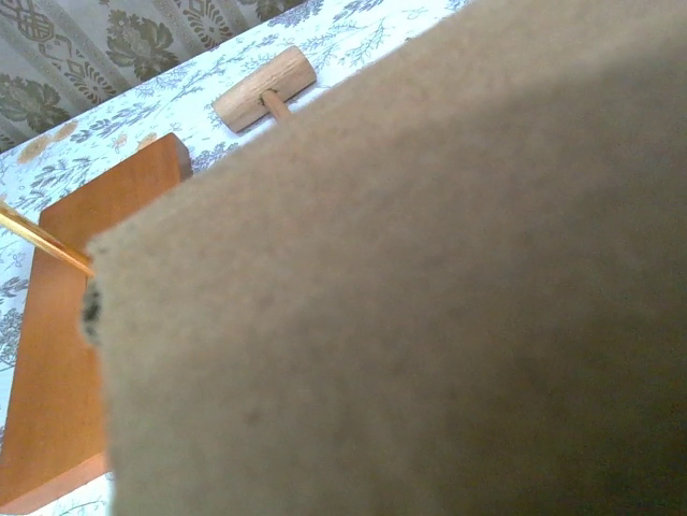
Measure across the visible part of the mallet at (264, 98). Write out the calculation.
Actual size ≈ 7.1 cm
Endpoints: (227, 124), (312, 65)
Apparent size = √((312 − 227)² + (124 − 65)²) = 103 px
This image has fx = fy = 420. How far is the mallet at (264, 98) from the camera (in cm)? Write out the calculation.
Depth = focal length × actual size / apparent size = 420 × 7.1 / 103 = 29.0 cm
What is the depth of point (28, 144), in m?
0.440
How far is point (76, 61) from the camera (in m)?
0.410
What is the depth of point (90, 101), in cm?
44.3
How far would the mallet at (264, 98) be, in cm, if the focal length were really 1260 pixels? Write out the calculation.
Depth = focal length × actual size / apparent size = 1260 × 7.1 / 103 = 86.9 cm
